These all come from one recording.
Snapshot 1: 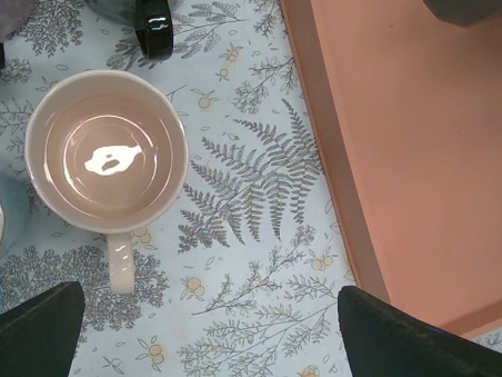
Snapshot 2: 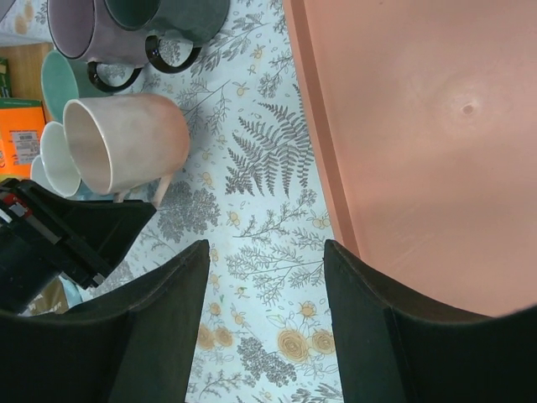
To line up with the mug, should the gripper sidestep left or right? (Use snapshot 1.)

left

